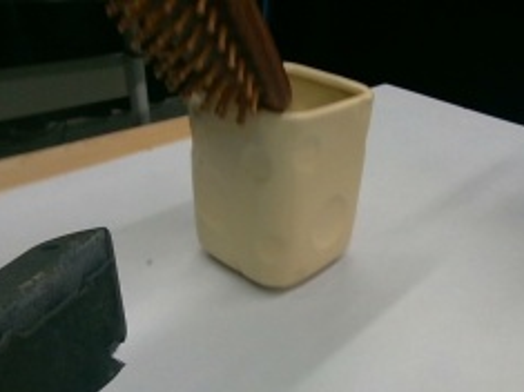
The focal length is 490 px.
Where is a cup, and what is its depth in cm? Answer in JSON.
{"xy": [277, 163], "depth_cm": 23.9}
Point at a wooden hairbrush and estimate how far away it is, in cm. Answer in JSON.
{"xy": [201, 38], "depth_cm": 19.4}
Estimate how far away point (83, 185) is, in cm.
37.7
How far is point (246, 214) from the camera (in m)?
0.27
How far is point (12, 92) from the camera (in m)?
1.47
